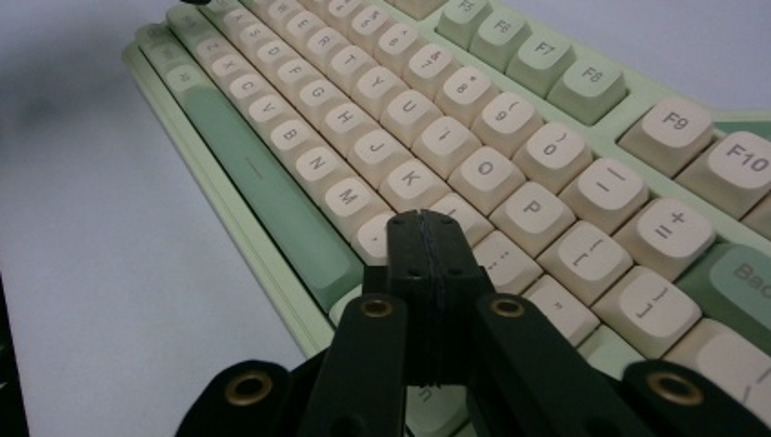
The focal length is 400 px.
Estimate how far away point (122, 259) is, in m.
0.168
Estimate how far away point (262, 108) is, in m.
0.157
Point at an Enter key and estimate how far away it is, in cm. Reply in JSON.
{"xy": [726, 283], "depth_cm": 9.2}
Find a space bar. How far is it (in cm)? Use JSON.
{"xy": [324, 263], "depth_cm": 12.0}
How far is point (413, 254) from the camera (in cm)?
7.9
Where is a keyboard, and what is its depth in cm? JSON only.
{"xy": [351, 111], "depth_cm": 14.6}
